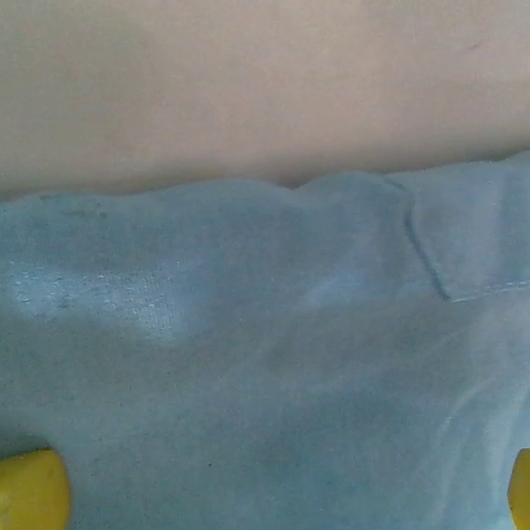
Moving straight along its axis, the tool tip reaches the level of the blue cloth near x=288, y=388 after 1.5 cm.
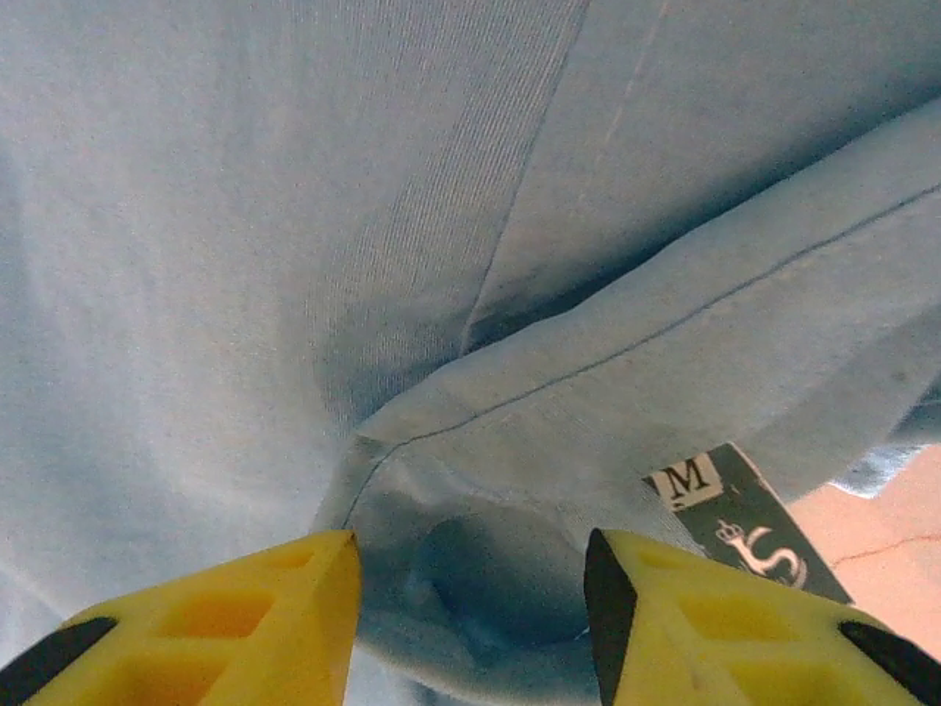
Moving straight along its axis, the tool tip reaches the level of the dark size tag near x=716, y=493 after 1.4 cm.
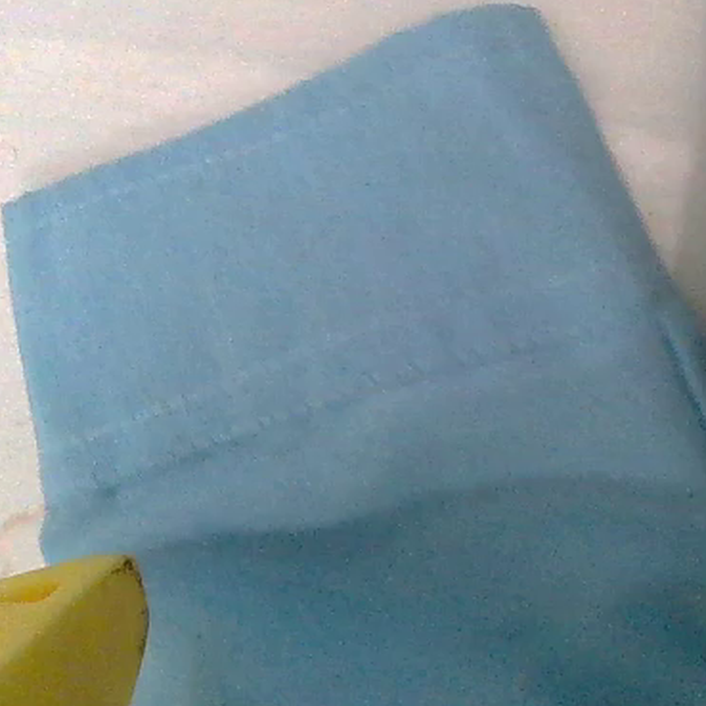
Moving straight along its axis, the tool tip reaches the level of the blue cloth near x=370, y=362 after 3.8 cm.
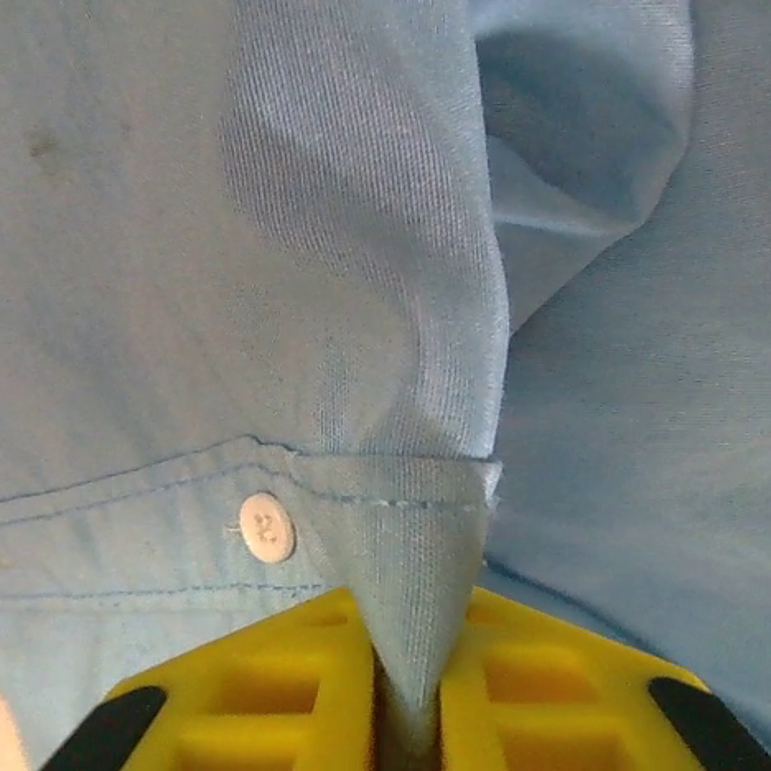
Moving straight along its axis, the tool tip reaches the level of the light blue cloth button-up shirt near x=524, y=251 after 5.5 cm.
